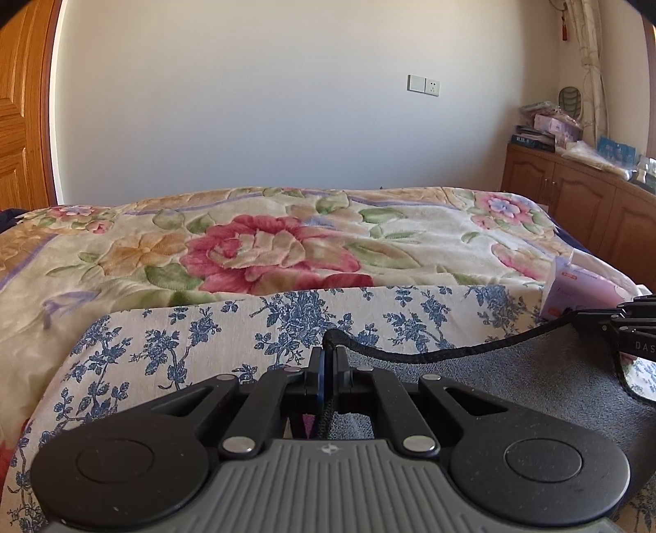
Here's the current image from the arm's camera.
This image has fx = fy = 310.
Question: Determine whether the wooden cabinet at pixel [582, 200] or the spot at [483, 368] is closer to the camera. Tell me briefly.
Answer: It's the spot at [483, 368].

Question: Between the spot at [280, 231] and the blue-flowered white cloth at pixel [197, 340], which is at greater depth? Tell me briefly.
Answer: Probably the spot at [280, 231].

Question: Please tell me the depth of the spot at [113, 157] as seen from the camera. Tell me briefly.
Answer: Somewhere near 44.5 in.

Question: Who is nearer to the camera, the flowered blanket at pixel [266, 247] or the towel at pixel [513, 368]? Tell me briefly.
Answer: I'd say the towel.

